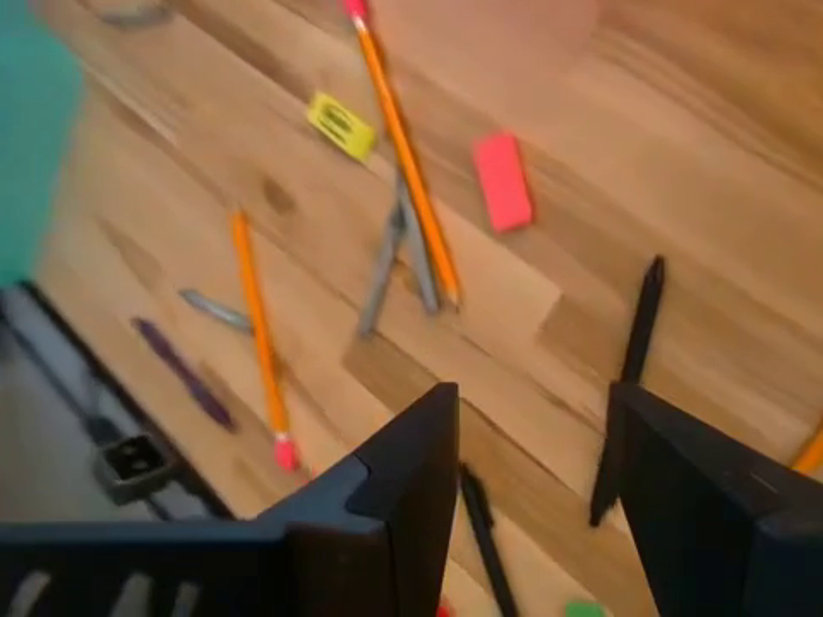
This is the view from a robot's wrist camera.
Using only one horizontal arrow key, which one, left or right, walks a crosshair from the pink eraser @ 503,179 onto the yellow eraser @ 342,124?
left
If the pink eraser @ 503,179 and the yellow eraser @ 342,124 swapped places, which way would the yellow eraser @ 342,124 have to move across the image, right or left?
right
